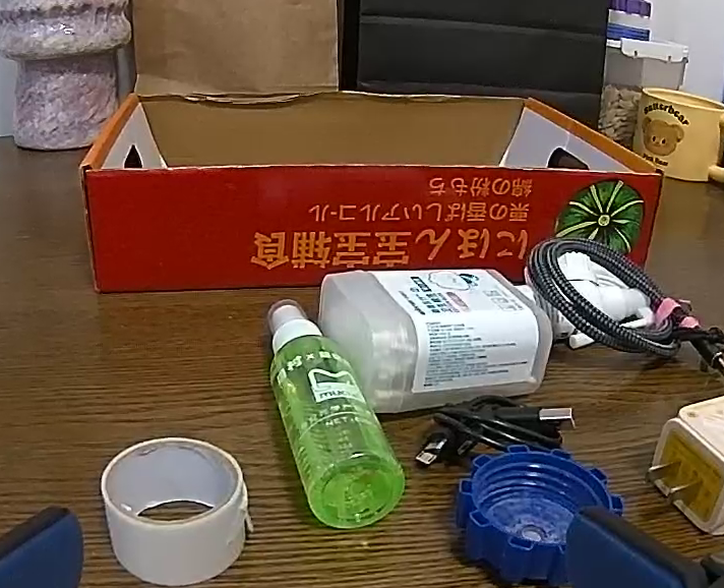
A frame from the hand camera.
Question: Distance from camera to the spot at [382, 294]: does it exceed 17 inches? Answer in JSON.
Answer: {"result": false}

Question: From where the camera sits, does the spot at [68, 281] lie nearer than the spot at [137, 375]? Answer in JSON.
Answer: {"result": false}

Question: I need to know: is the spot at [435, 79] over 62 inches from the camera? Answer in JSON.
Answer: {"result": false}

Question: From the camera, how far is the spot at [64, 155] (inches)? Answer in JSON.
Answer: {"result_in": 26.1}

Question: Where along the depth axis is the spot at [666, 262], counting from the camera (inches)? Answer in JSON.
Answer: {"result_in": 19.2}

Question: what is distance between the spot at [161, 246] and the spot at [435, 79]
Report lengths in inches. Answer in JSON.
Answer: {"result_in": 16.0}

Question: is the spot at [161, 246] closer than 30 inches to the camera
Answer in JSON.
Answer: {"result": true}

